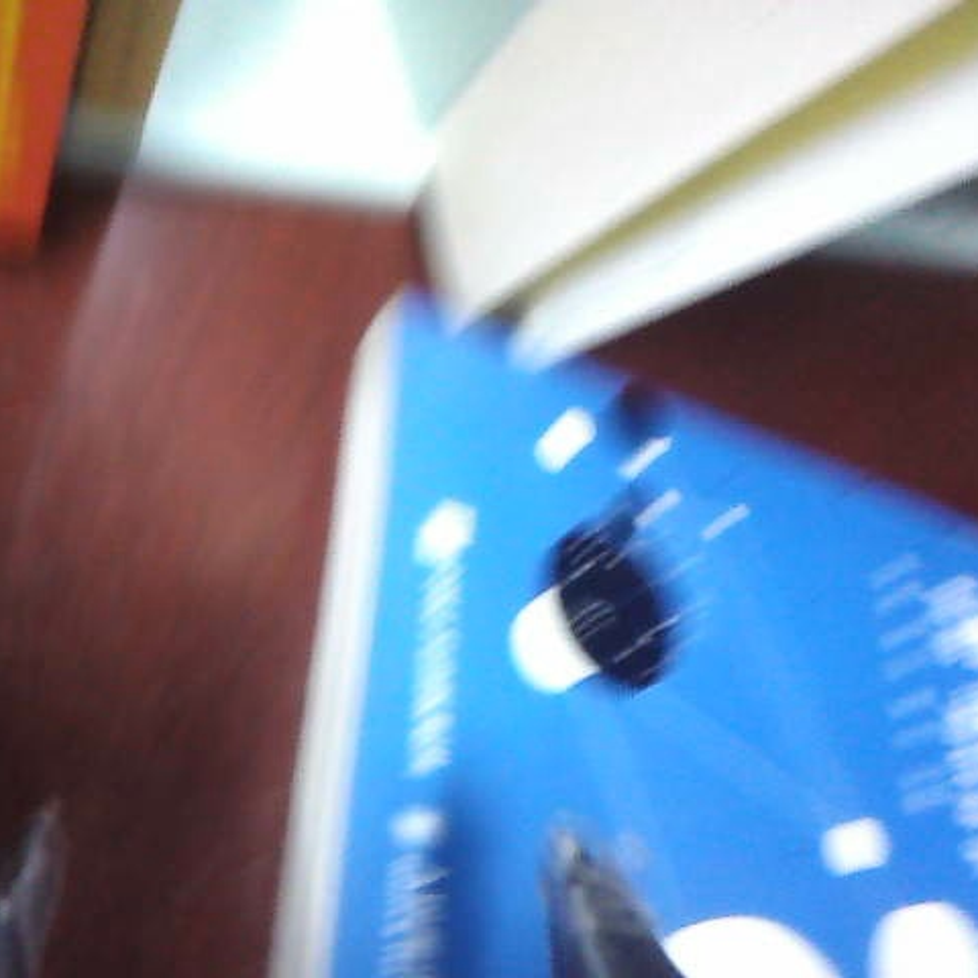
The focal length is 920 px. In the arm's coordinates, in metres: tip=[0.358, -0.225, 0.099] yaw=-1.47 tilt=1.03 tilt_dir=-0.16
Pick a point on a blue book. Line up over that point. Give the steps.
Blue book: pixel (671, 773)
Where the gripper would land: (180, 890)
Gap right in the image ~ 0.083 m
Gap up in the image ~ 0.023 m
Image right, in the arm's axes = (cos(yaw), sin(yaw)) = (cos(-1.47), sin(-1.47)) = (0.101, -0.995)
Image up, in the arm's axes = (-sin(yaw), cos(yaw)) = (0.995, 0.101)
Move = gap right * image right + gap up * image up = 0.083 * (0.101, -0.995) + 0.023 * (0.995, 0.101) = (0.031, -0.080) m
New position = tip + move = (0.358, -0.225) + (0.031, -0.080) = (0.389, -0.305) m
Length of the move = sqrt(0.031**2 + (-0.080)**2) = 0.086 m
Already lined up (within 0.02 m)? 0.086 >= 0.02, so no
